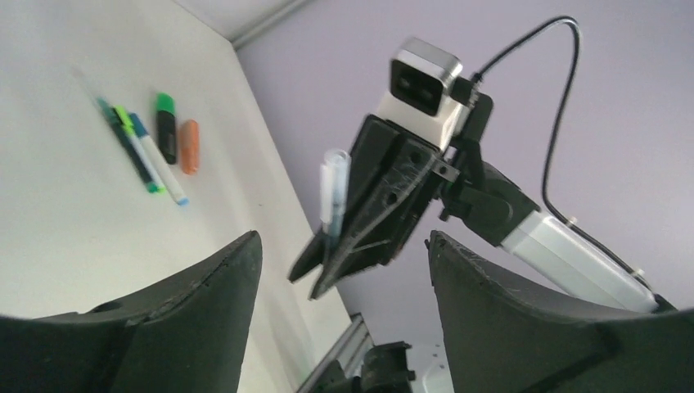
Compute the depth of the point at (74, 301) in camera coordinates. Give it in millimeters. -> Its depth is about 272 millimeters.
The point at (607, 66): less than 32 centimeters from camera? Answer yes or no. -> No
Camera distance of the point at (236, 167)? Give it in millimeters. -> The camera is 596 millimeters from the point at (236, 167).
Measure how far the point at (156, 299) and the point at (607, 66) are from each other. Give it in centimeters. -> Looks like 86.0 centimeters.
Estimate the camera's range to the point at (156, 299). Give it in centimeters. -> Maybe 7.9 centimeters.
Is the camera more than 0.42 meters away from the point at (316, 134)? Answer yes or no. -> Yes
